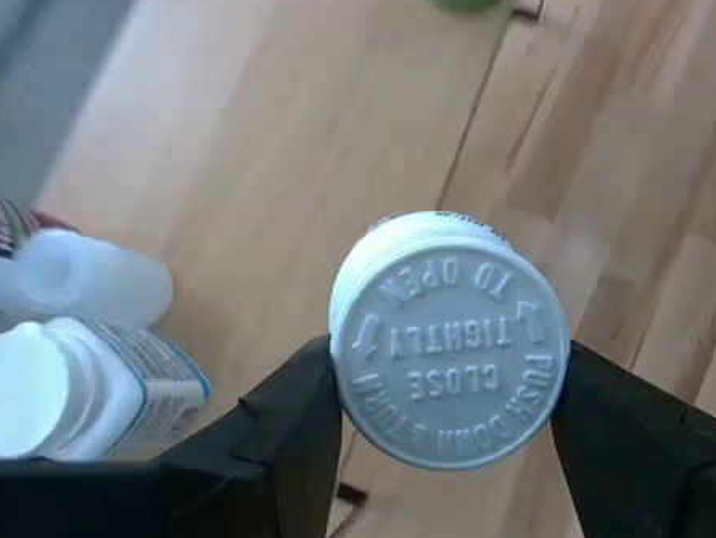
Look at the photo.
Q: What's the distance from my viewpoint to the white medicine bottle seen at x=449, y=361, in millimetres?
A: Roughly 89 mm.
Q: What's the camera depth reading for the spot at x=42, y=395, in millimetres?
A: Roughly 185 mm.
Q: At what distance from the camera does the spot at x=674, y=284 appear, in millimetres?
A: Roughly 351 mm.
Q: What's the depth of the spot at x=324, y=527 in this frame, in millimetres?
A: Roughly 85 mm.
Q: Please report the distance between the lens and the spot at x=571, y=128. Measure in millimetres.
A: Roughly 392 mm.
Q: Depth reading at the spot at x=597, y=239, in millimetres?
A: Roughly 370 mm.
Q: Distance of the white medicine bottle seen at x=449, y=361 relative to the spot at x=42, y=395, in millimetres?
A: Roughly 157 mm.
